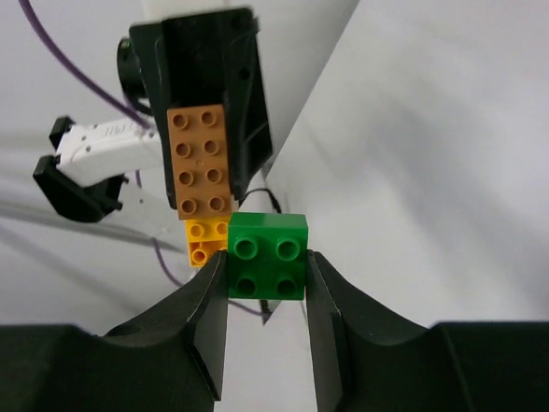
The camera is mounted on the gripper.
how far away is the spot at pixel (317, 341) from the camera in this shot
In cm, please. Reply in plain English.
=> The distance from the camera to the spot at pixel (317, 341) is 11 centimeters.
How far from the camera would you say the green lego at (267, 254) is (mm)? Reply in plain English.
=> Looking through the camera, the green lego at (267, 254) is about 140 millimeters away.
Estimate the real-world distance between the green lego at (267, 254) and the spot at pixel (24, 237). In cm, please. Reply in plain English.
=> Measured in 3D, the distance from the green lego at (267, 254) to the spot at pixel (24, 237) is 116 centimeters.
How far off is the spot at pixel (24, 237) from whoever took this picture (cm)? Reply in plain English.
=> The spot at pixel (24, 237) appears at a camera distance of 105 centimeters.
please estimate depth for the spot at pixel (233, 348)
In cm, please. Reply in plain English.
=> The distance from the camera to the spot at pixel (233, 348) is 84 centimeters.
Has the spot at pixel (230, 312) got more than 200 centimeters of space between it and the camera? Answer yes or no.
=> No
